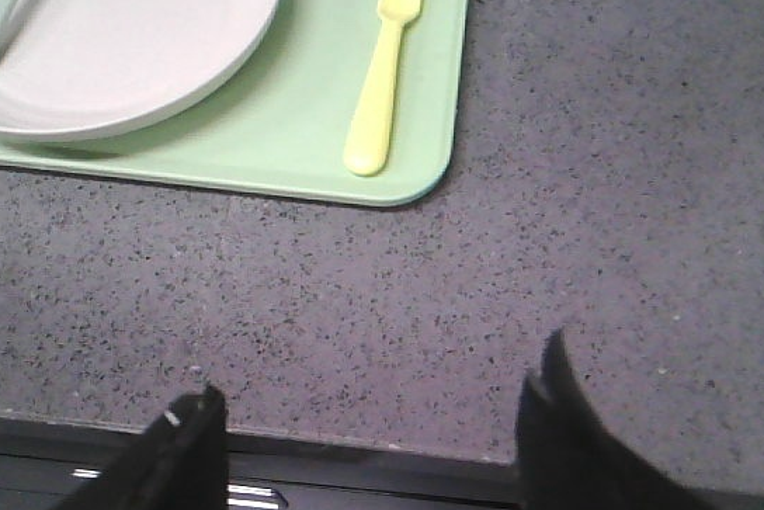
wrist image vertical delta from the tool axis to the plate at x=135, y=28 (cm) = up by 5
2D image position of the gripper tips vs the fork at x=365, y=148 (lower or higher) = lower
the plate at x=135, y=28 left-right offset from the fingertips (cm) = left by 13
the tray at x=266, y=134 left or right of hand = left
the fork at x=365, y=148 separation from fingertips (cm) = 26
